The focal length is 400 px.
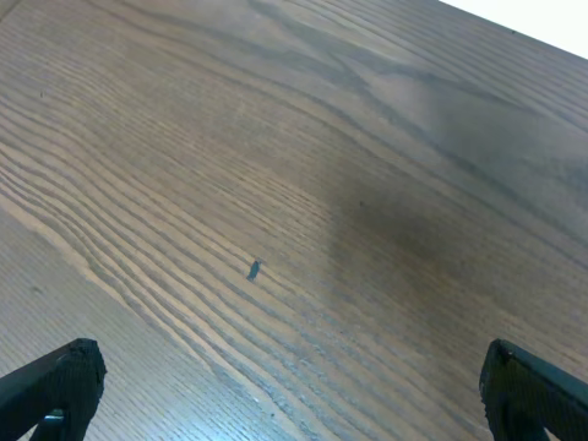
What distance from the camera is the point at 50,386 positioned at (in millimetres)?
76

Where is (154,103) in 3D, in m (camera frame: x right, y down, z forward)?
(-0.121, -0.101, 0.341)

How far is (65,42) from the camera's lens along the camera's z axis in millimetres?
372

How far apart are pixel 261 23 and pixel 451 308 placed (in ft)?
0.946

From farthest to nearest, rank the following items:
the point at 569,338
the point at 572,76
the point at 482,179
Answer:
1. the point at 572,76
2. the point at 482,179
3. the point at 569,338

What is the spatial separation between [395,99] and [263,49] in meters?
0.124

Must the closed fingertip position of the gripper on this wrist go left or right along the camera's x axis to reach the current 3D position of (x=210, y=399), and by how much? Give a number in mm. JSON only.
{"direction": "left", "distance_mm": 53}

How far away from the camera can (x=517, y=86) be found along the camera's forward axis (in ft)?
1.049

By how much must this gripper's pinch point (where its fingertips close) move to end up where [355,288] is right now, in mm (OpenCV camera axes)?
(46, 13, 183)

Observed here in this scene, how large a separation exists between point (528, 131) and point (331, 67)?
6.43 inches

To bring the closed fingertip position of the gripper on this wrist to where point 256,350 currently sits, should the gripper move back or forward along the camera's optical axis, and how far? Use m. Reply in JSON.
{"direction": "forward", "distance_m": 0.174}

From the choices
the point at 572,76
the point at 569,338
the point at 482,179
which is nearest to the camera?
the point at 569,338

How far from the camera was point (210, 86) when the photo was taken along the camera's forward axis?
34.2cm

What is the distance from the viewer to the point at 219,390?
0.864ft

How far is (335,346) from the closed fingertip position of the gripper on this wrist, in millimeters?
182

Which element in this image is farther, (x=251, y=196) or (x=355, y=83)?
(x=355, y=83)

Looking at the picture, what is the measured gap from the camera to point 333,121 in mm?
322

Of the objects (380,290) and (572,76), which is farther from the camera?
(572,76)

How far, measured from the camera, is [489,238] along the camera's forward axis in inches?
11.13

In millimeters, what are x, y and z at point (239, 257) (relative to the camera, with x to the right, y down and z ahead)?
(-40, 27, 291)

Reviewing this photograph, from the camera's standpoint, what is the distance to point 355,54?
1.121ft

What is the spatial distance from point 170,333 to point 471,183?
0.799 feet

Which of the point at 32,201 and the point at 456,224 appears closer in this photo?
the point at 456,224

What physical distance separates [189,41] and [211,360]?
278 millimetres

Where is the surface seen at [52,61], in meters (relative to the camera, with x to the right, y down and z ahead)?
(-0.228, -0.149, 0.365)

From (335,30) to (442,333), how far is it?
0.266 meters

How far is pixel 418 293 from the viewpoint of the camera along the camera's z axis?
0.899ft
